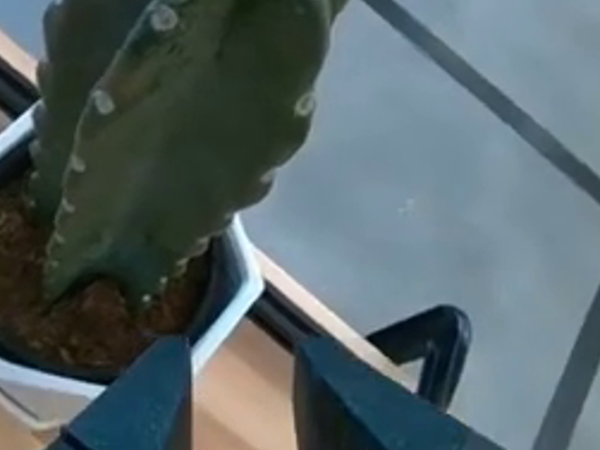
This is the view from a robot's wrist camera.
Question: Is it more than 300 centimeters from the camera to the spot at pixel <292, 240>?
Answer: no

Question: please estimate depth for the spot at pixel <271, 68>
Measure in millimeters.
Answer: 157 millimeters

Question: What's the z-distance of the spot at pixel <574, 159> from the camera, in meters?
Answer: 2.05 meters

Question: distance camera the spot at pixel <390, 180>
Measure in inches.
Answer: 69 inches

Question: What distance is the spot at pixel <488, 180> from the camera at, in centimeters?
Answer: 188 centimeters

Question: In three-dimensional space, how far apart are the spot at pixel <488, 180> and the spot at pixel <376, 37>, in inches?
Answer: 17 inches

